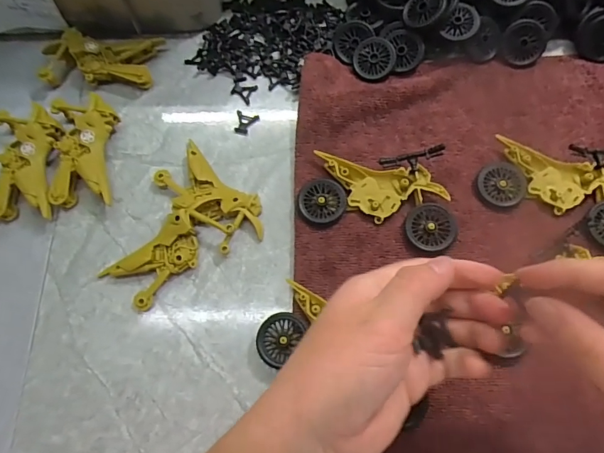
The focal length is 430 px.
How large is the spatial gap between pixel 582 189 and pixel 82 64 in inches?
16.93

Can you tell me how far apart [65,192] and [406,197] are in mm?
269

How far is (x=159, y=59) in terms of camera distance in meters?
0.402

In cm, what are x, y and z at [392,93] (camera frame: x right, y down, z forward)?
(7.7, -11.3, 36.4)

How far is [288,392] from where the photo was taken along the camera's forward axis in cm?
19.0

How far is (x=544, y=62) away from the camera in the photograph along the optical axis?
387 millimetres

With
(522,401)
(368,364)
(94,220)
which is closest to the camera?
(368,364)

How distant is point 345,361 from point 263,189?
0.194 meters

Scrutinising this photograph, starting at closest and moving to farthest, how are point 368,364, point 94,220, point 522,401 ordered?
1. point 368,364
2. point 522,401
3. point 94,220

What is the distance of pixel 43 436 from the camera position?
0.291m

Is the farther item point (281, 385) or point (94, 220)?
point (94, 220)

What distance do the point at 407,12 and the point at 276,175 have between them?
0.609 feet

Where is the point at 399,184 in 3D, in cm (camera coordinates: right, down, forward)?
(7.7, -3.3, 33.8)

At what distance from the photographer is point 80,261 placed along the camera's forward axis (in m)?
0.335

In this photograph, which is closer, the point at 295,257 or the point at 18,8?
the point at 295,257

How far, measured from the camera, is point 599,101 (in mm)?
371

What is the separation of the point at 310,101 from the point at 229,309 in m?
0.183

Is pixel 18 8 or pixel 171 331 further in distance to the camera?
pixel 18 8

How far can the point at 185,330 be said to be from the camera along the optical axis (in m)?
0.315

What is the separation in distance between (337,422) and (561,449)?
18.3 cm

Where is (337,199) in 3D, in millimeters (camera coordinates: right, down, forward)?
(28, -21, 336)

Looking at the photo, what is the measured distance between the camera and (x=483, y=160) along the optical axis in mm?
350

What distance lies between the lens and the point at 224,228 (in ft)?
1.067
